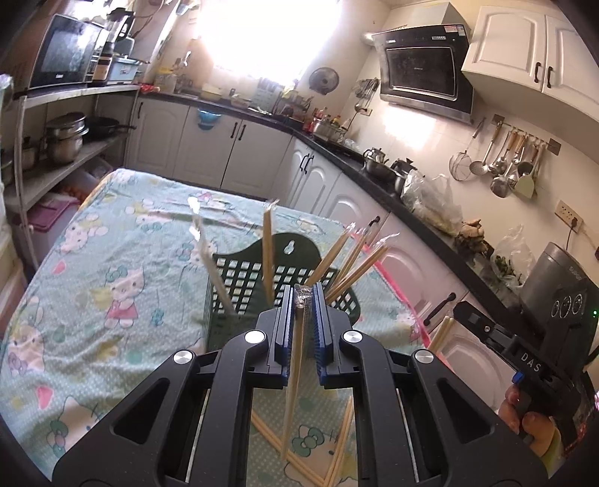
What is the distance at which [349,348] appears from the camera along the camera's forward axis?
7.3 centimetres

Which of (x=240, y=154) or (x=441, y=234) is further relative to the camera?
(x=240, y=154)

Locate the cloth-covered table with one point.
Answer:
(94, 300)

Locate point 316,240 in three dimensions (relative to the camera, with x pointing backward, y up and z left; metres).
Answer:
(-0.626, -0.004, -0.047)

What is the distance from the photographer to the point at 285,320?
9.2 centimetres

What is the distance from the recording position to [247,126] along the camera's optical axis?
4.986 feet

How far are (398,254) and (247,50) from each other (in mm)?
2183

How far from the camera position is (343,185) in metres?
1.020

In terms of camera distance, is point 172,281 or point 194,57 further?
point 194,57

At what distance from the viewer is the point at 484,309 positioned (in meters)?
0.392

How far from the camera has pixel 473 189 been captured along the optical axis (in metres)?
0.915

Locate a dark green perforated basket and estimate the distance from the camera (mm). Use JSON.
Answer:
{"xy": [240, 285], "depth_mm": 275}

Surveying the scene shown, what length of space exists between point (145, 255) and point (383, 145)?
1.692 meters

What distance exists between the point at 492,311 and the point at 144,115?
203.9 centimetres

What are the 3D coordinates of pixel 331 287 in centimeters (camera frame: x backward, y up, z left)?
(-30.3, -6.4, -4.3)

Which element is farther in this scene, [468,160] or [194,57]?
[194,57]

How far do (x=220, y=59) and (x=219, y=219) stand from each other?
199.7 cm

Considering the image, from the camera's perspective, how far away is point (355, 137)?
1875 millimetres

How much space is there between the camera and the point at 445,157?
3.534 feet
